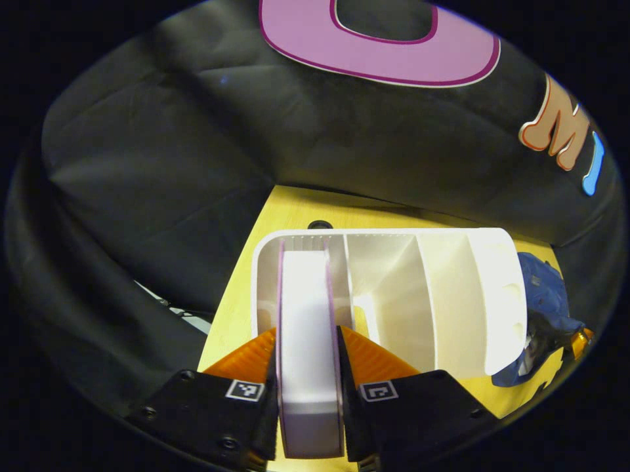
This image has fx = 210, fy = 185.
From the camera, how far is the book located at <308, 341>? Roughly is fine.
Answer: 110 millimeters
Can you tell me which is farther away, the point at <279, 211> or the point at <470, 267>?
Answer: the point at <279, 211>
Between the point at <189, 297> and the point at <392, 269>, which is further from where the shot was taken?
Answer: the point at <189, 297>
